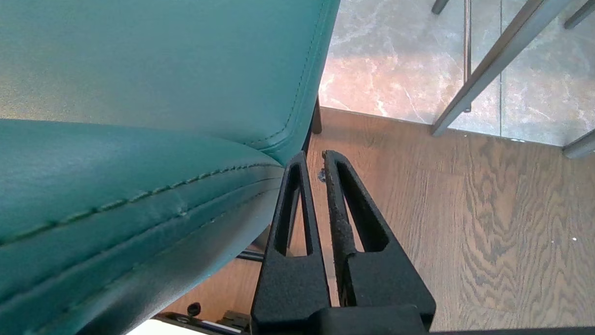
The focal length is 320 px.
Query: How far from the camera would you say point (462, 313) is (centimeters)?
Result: About 72.5 cm from the camera.
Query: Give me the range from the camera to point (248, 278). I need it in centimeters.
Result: Maybe 75.9 cm.
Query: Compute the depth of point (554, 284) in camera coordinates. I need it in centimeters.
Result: The camera is 74.0 cm from point (554, 284).
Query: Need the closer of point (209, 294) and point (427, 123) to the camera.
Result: That's point (209, 294).
